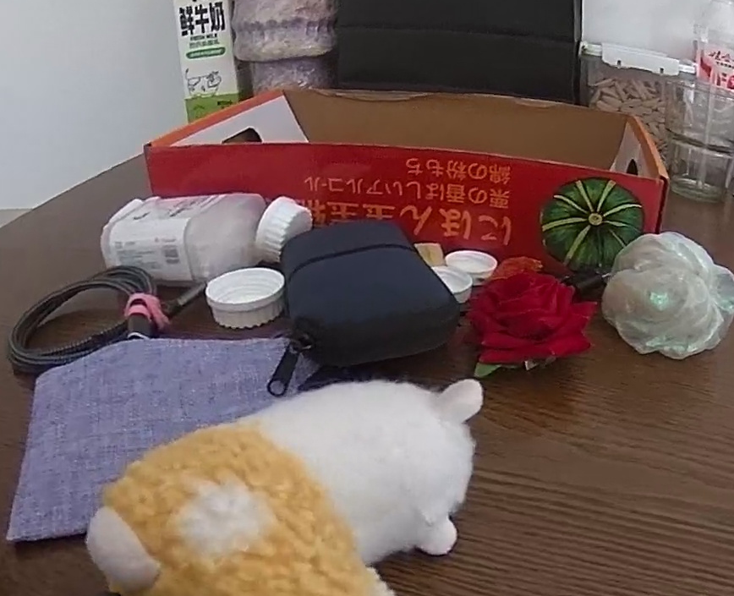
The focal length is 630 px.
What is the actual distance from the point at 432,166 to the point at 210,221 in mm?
129

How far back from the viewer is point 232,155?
393 millimetres

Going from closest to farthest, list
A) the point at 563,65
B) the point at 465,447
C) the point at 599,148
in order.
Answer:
the point at 465,447 < the point at 599,148 < the point at 563,65

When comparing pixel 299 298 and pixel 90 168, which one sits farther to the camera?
pixel 90 168

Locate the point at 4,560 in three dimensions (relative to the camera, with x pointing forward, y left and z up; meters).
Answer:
(0.187, 0.133, -0.089)

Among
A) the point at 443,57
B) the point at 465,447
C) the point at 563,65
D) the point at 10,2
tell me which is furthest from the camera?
the point at 10,2

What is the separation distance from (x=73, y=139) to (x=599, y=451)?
3.461ft

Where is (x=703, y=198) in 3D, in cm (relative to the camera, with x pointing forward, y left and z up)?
(53.7, -31.6, 11.1)

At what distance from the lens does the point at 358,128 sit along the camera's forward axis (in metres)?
0.601

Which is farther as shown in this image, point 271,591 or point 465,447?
point 465,447

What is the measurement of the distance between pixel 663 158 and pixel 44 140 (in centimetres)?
100.5

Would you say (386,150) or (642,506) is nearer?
(642,506)

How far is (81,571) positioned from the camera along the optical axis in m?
0.183

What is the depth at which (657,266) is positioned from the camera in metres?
0.281

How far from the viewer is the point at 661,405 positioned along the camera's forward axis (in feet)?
0.842

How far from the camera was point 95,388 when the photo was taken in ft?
0.818

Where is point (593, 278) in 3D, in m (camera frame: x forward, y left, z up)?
(0.334, -0.124, 0.015)

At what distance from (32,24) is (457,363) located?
3.431 feet

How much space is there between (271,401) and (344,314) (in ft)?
0.156

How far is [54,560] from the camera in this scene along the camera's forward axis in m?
0.187

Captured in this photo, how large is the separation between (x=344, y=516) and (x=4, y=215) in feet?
4.218

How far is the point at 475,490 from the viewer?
21.5 centimetres

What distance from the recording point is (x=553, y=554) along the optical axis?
18.7cm
